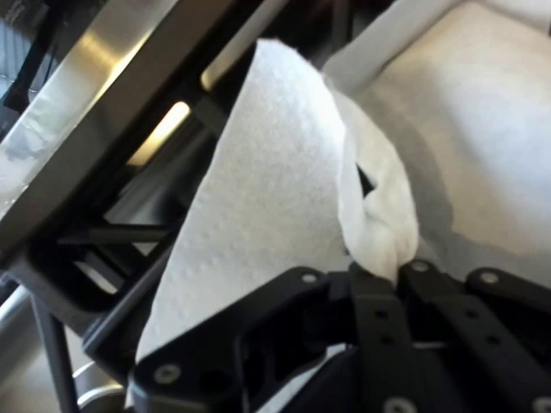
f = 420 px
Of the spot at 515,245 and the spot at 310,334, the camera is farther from the spot at 515,245.
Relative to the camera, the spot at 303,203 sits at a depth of 16.5 centimetres.
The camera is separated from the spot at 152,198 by 25.9 centimetres.
